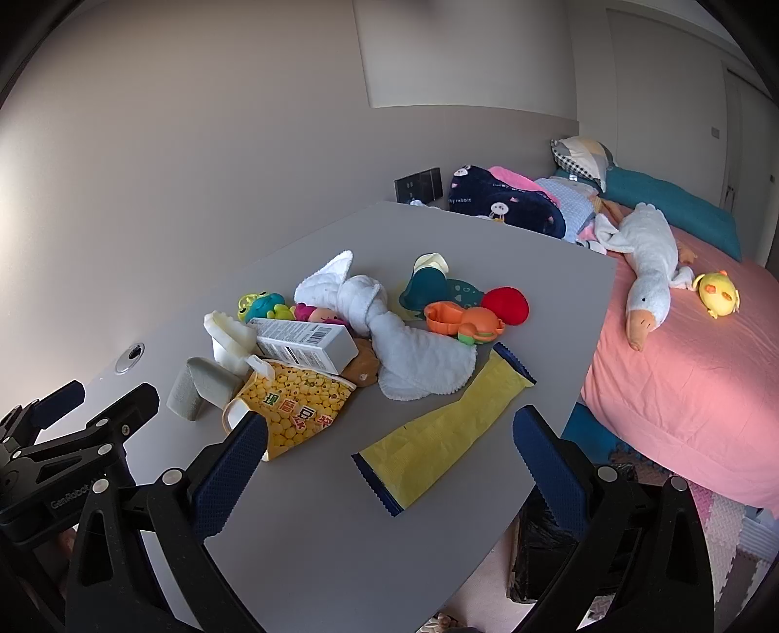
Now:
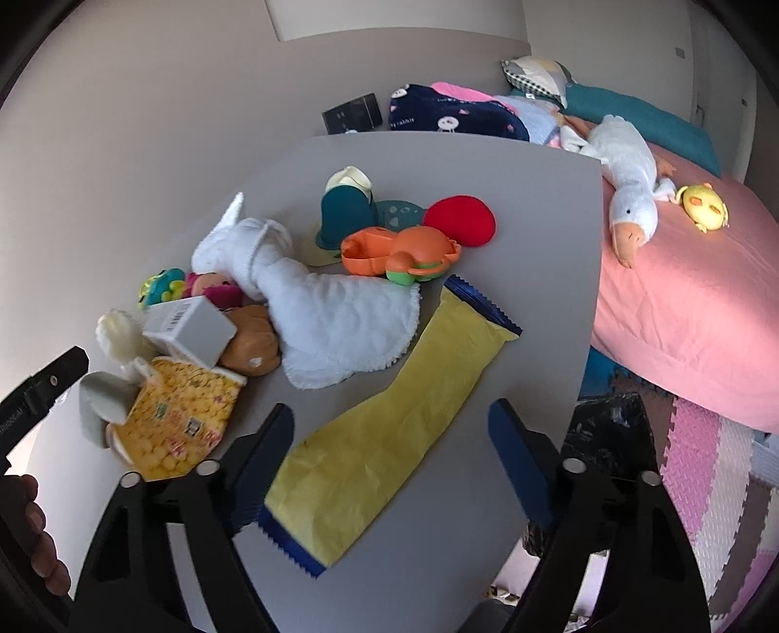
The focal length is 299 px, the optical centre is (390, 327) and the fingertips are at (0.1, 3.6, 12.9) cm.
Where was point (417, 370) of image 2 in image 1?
[476, 394]
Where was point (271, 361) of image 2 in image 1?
[372, 378]
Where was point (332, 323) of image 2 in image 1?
[421, 360]
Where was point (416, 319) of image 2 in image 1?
[473, 366]
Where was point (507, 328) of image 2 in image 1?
[527, 379]
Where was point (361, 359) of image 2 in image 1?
[437, 385]
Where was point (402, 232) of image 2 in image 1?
[469, 309]
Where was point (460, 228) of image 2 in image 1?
[505, 311]
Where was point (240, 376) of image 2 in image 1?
[352, 383]
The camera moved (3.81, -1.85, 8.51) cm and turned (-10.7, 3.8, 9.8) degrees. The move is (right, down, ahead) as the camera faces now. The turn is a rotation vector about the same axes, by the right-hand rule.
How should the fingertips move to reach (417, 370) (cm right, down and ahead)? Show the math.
In image 1: (476, 394)
Lens distortion: small
With the camera's turn undone = (476, 394) rotated by (10.7, -3.8, -9.8) degrees = (459, 323)
Disparity in y = 323 - 370 = -47 px
Pixels from centre = 323 - 327 = -4 px
Depth = (focal length × move down - pixels from centre × move ahead) / disparity = (299 × (-1.85) - (-4) × 8.51) / (-47) = (-553.15 - (-34.04)) / (-47) = -519.11 / (-47) = 11.0 cm
Right of the camera = (x - centre x) × depth / focal length = (417 - 390) × 11.0 / 299 = 1.0 cm
Down from the camera = (y - centre y) × depth / focal length = (370 - 327) × 11.0 / 299 = 1.6 cm
Offset = (right, down, depth) - fingertips = (1.0, 1.6, 11.0) - (0.1, 3.6, 12.9) = (0.9, -2.0, -1.9) cm
Would closing now pinch that exact spot? no
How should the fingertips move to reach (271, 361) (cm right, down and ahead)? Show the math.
In image 1: (372, 378)
Lens distortion: too large to triangulate
Estimated depth ≈ 15.2 cm
Right of the camera ≈ -6.4 cm
Down from the camera ≈ 1.8 cm
Offset = (right, down, depth) - fingertips = (-6.4, 1.8, 15.2) - (0.1, 3.6, 12.9) = (-6.5, -1.8, 2.3) cm
Would closing now pinch that exact spot? no
